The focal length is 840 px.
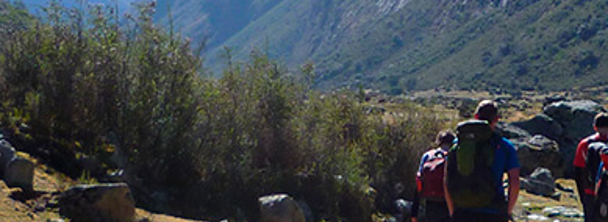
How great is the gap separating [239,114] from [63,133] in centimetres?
381

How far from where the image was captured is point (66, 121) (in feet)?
50.6

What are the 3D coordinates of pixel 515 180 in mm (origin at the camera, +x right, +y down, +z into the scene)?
(1861, 616, 7247)

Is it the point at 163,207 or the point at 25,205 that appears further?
the point at 163,207

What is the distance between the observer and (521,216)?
21.3 meters

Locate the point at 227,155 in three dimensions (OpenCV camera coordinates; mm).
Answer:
(-1509, 886, 17101)

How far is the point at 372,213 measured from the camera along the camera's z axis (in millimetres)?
18986

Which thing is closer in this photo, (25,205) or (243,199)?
(25,205)

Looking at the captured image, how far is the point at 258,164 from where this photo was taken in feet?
59.4

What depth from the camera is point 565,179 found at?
98.3ft

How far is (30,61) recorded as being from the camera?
1564 cm

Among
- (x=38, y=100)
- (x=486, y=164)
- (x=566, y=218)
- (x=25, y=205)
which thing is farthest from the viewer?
(x=566, y=218)

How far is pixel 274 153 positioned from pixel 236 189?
1677 millimetres

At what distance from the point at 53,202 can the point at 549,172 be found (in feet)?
62.0

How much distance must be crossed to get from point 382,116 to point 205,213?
27.6ft

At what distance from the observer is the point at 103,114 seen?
16009mm

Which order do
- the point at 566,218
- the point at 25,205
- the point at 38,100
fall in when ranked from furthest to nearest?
the point at 566,218 > the point at 38,100 > the point at 25,205

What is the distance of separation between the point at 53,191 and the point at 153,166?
318 cm

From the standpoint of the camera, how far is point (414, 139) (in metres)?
22.0

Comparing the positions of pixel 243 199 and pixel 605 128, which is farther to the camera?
pixel 243 199

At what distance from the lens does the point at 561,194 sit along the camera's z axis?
26.4 m

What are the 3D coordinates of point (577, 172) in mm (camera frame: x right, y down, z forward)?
(2891, 658, 8620)

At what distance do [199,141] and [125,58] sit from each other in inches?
84.1
